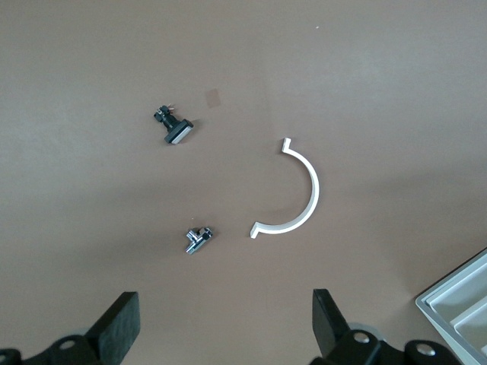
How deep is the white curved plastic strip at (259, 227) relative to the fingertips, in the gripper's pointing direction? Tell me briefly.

Looks like 37.7 cm.

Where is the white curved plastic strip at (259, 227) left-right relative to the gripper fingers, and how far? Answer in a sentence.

I'd say 3.5 cm right.

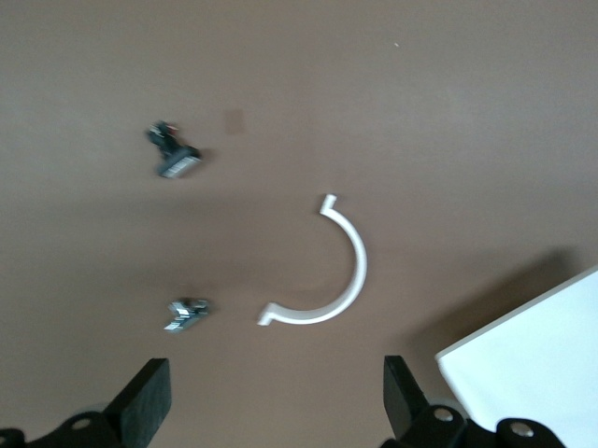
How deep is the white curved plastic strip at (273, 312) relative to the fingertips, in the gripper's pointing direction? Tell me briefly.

Looks like 30.6 cm.

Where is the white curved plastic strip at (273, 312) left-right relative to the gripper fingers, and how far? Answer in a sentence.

I'd say 2.8 cm left.

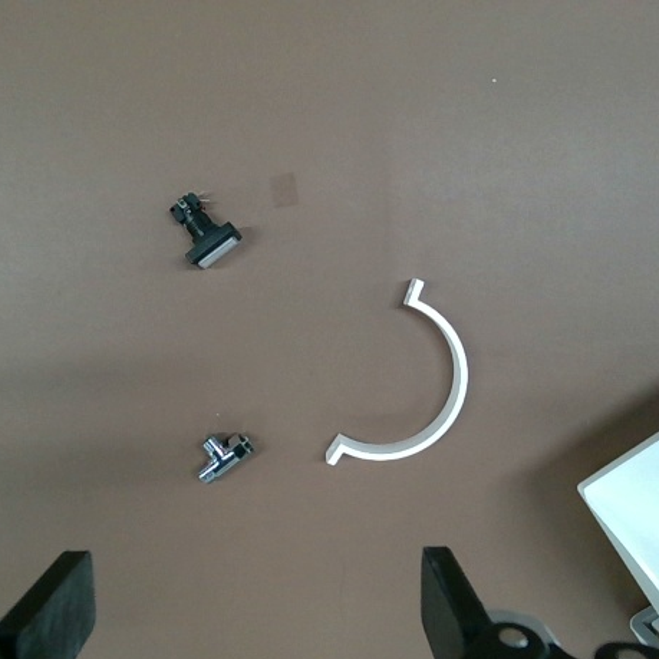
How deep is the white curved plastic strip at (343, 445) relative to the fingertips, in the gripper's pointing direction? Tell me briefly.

Looks like 36.4 cm.

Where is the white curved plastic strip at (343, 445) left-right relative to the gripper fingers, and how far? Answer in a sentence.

I'd say 5.5 cm right.

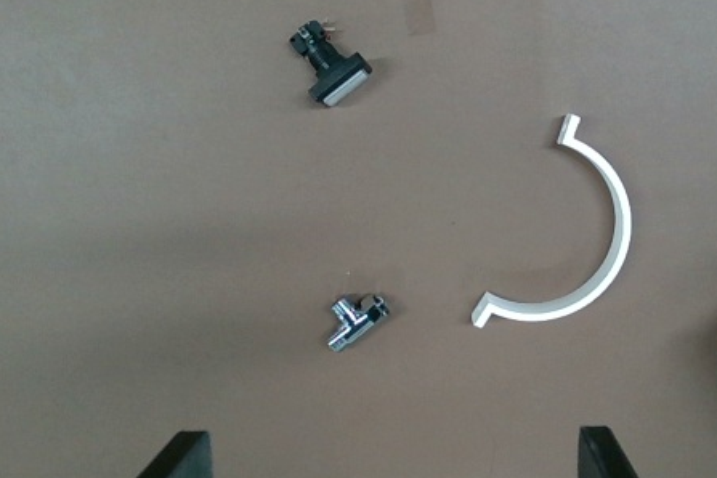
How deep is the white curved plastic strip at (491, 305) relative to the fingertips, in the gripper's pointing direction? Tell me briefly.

Looks like 35.7 cm.

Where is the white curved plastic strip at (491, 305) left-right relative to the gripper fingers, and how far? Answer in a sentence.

I'd say 5.5 cm right.

